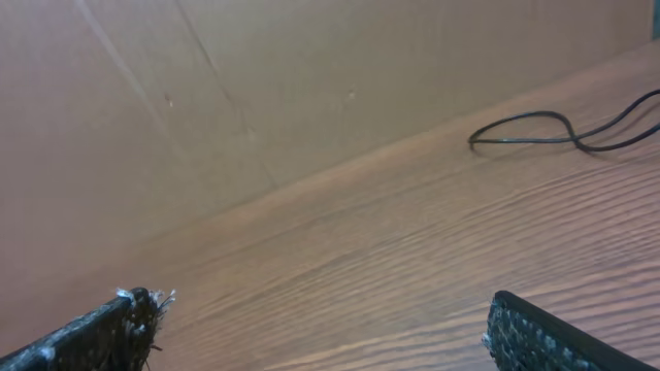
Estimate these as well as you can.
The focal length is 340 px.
the surface at (237,76) vs the surface at (487,299) depth delta (m):
0.285
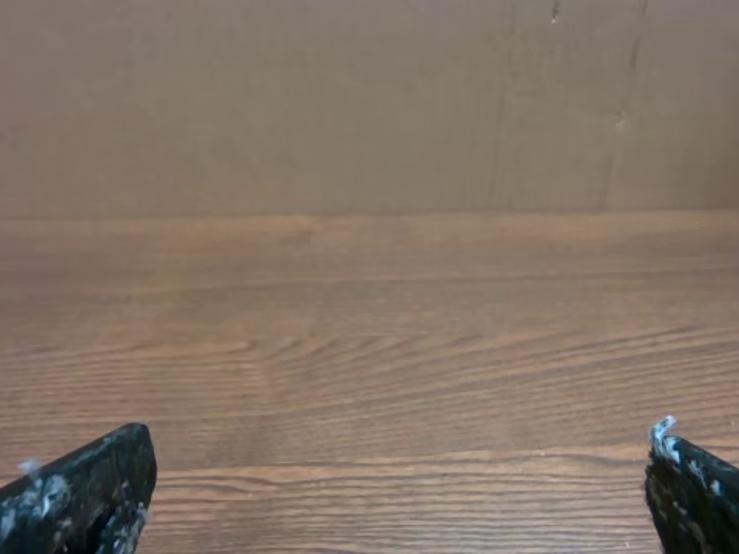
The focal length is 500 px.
the surface at (2,225) vs the surface at (370,371) depth delta (m):
0.244
